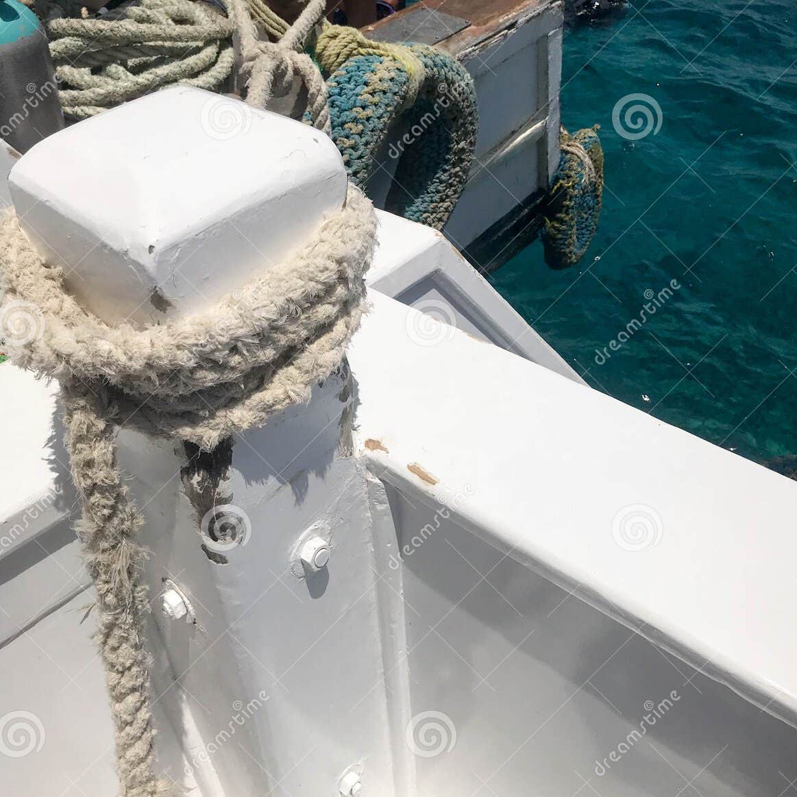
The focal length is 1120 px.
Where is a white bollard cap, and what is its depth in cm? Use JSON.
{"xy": [173, 199], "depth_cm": 64.4}
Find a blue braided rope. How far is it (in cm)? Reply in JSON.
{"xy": [419, 129], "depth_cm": 192.9}
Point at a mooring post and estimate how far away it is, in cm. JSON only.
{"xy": [251, 493], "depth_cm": 74.3}
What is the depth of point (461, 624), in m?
0.89
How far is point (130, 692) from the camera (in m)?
0.85
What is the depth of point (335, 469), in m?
0.81
